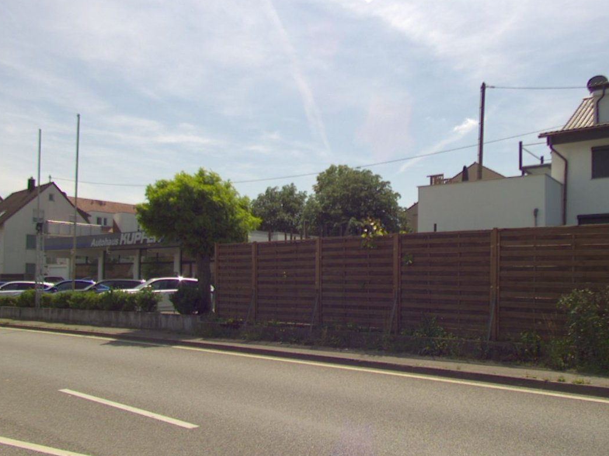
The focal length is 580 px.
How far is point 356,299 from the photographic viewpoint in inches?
447

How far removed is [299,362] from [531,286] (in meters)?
4.00

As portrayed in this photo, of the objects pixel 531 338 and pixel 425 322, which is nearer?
pixel 531 338

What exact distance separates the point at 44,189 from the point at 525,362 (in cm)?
5996

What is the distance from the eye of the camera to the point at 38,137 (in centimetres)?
2301

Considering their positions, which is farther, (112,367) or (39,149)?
(39,149)

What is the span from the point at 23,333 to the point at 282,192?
151 ft

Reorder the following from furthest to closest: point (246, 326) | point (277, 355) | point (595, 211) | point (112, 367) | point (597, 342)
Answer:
point (595, 211) > point (246, 326) > point (277, 355) > point (112, 367) > point (597, 342)

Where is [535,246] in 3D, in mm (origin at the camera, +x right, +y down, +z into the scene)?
(3675, 296, 9266)

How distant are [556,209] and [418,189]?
204 inches

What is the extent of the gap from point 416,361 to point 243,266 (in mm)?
5606

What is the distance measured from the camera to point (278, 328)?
1223 cm

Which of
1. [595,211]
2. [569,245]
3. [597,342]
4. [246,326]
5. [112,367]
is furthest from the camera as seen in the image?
[595,211]

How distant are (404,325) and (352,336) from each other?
1037mm

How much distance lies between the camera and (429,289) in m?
10.3

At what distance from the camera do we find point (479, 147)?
29511 mm

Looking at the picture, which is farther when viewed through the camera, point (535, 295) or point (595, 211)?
point (595, 211)

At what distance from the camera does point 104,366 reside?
32.4ft

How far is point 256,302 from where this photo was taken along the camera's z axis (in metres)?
13.1

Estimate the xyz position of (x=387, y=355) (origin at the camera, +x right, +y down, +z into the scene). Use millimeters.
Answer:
(1411, 2113, 9829)

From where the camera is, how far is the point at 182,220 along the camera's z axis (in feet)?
50.3

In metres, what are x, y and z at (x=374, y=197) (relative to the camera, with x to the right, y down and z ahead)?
(6.38, -2.61, 53.31)

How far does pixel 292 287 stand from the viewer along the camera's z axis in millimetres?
12398
